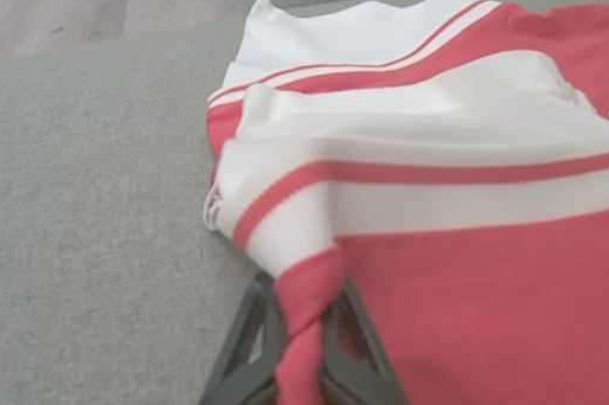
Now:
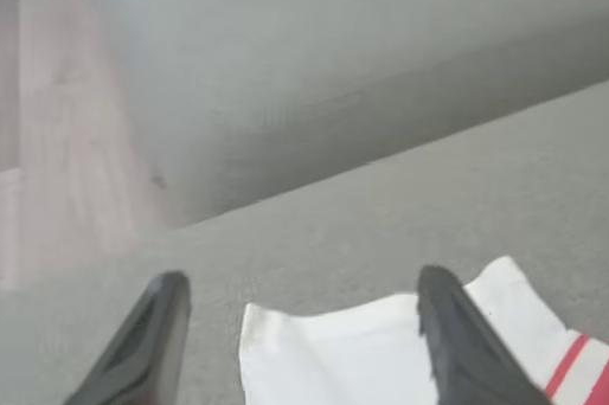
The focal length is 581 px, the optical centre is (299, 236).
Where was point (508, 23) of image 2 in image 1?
out of view
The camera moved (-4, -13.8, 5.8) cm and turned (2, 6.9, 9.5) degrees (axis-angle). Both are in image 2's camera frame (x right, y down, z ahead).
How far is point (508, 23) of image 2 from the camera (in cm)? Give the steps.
In image 1: out of view, so can't triangulate
Estimated depth ≈ 56.1 cm
